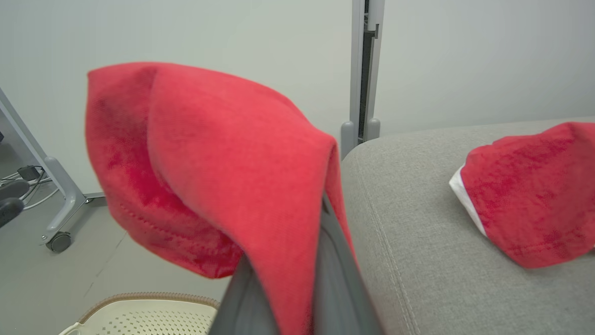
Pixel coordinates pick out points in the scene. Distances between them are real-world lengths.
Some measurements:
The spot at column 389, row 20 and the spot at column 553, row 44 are 473 mm apart.
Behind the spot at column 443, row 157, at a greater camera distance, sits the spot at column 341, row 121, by 384 mm.
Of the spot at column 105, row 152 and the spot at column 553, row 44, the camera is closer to the spot at column 105, row 152.
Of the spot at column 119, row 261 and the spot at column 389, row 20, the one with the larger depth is the spot at column 119, row 261.
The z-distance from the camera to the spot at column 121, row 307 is 458 mm.
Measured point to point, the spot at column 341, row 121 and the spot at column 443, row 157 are 414 mm apart.
